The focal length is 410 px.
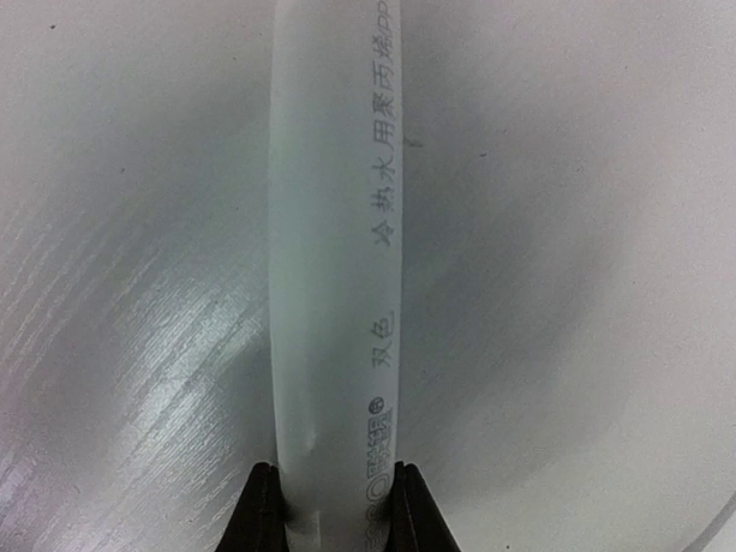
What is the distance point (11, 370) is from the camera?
0.081 meters

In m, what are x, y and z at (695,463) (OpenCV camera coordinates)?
(0.148, 0.084, 0.132)

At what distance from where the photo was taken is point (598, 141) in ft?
0.333

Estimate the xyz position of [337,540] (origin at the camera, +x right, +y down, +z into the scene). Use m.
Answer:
(-0.006, 0.057, 0.077)

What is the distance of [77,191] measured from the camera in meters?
0.080

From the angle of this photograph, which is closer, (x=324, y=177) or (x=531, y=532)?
(x=324, y=177)

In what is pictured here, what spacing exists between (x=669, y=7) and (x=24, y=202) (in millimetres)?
216

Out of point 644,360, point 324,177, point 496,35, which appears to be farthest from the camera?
point 644,360

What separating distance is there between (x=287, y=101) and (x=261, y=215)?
2.7 centimetres

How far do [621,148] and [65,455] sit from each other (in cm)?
18.3

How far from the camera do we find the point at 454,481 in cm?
10.6

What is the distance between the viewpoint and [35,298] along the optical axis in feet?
0.265

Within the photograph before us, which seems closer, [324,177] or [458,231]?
[324,177]

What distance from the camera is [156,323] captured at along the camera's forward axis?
87mm

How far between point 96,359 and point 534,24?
146 mm

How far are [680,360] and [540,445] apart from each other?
65mm

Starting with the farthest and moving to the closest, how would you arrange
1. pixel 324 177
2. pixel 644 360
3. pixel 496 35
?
pixel 644 360 → pixel 496 35 → pixel 324 177

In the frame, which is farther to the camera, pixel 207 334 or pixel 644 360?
pixel 644 360

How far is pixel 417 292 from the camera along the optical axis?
0.318 ft

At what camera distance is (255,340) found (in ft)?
0.302

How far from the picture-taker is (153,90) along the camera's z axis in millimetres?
81

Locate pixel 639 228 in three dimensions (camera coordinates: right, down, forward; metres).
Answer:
(0.083, -0.014, 0.108)

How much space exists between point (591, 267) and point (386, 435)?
0.240ft
